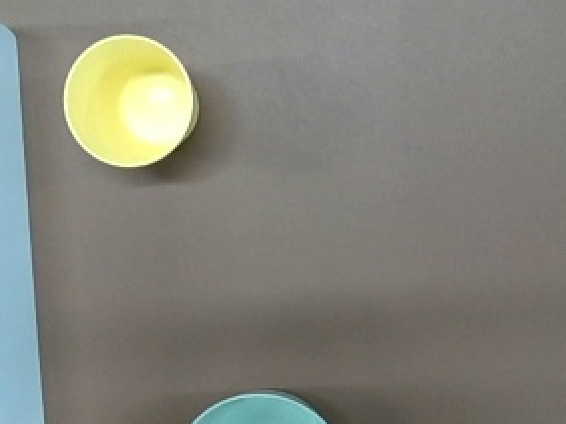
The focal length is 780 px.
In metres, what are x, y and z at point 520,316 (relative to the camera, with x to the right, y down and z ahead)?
(0.166, 0.073, 0.542)

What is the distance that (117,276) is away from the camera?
555 millimetres

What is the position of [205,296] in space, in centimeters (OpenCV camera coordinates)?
(-5.5, 6.0, 55.3)

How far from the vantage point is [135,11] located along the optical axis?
53.7 cm

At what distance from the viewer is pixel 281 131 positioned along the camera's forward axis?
1.769 feet

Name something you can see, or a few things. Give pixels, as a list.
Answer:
- clear bin (7, 266)

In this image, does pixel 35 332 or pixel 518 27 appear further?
pixel 35 332

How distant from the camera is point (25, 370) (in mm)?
533

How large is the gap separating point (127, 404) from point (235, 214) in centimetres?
16.2

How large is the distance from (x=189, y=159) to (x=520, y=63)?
0.770 feet

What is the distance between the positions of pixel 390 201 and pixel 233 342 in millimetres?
149

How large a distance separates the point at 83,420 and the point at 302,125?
0.878 ft

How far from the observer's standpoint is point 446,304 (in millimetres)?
544

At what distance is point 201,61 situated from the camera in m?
0.54

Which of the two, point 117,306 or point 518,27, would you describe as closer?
point 518,27

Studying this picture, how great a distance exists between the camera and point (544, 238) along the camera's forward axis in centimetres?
53.5

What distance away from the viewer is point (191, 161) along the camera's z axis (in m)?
0.55
